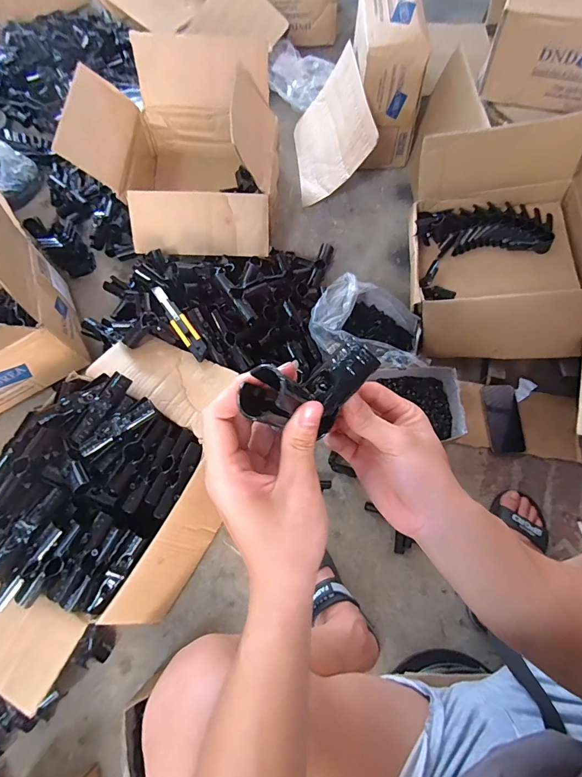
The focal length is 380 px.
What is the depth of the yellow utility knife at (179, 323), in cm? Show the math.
Edges: (153, 287), (205, 359)
Physical span across the line of sight ≈ 17.6 cm
Apparent span = √((205 - 153)² + (359 - 287)²) = 89 px
Depth = focal length × physical span / apparent span = 380 × 17.6 / 89 = 75.1 cm
